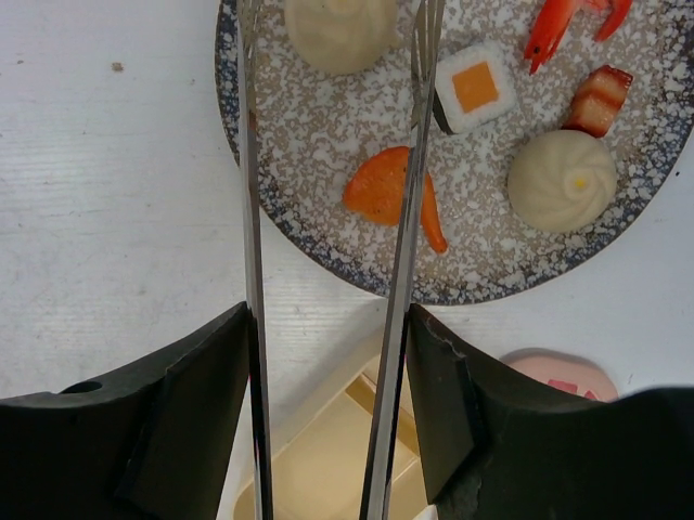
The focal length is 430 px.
point (407, 133) observed depth: 25 centimeters
point (407, 133) → point (61, 277) length: 24 centimeters
point (101, 245) depth (from camera): 27 centimeters
